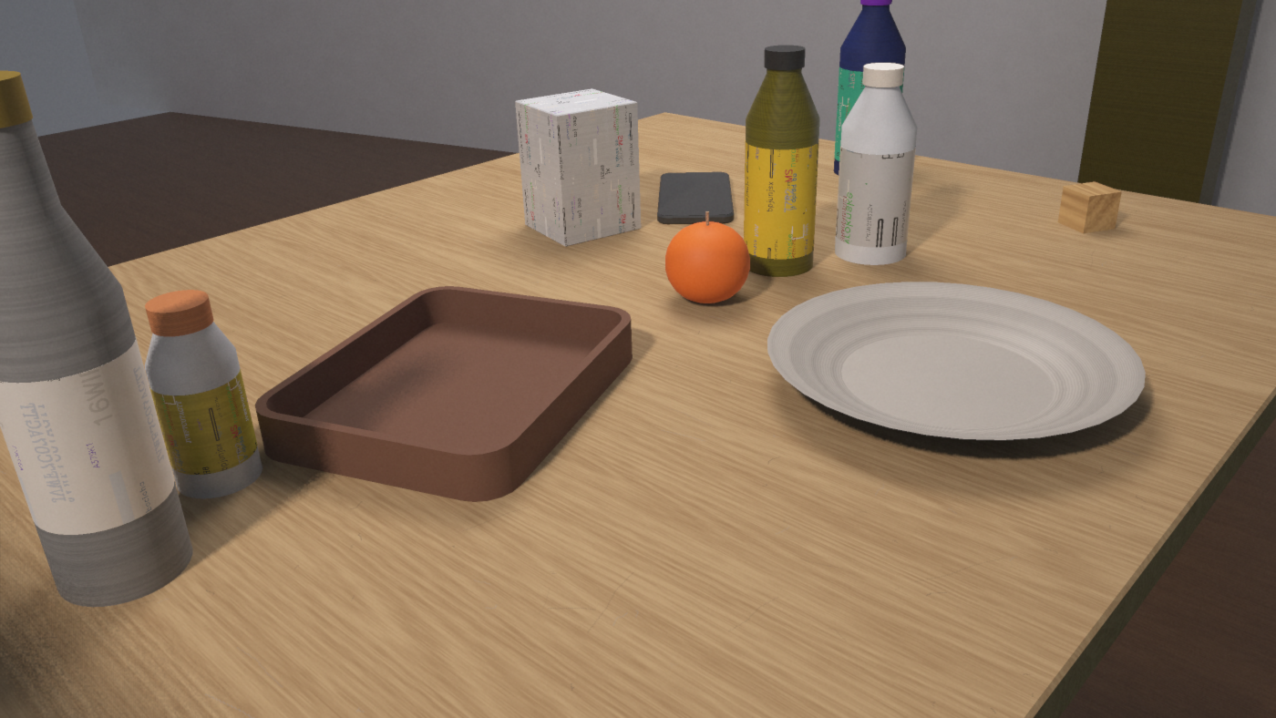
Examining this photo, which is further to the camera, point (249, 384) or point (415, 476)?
point (249, 384)

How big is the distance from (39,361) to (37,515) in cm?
8.0

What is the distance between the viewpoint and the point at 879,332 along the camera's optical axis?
69.3cm

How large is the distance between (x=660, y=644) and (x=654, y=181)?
0.692 m

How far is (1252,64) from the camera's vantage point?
2606mm

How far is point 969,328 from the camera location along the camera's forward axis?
0.692 metres

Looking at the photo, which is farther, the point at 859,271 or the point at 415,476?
the point at 859,271

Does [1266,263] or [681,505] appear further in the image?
[1266,263]

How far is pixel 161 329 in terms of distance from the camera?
0.510 meters

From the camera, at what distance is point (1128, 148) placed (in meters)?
2.611

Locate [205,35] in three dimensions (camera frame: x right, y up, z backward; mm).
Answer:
(-1851, 1383, -4383)

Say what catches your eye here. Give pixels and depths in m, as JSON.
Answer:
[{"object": "cube", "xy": [1089, 207], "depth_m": 0.866}, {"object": "tray", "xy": [448, 392], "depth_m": 0.640}]

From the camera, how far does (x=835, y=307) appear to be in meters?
0.702

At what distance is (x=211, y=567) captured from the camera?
49.1cm

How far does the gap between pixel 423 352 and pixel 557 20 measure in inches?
120.64

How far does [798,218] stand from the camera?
0.788m

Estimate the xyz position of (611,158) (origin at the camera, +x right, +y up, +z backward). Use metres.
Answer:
(-0.023, 0.172, -0.877)

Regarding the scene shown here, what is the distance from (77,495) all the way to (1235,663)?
4.623 feet
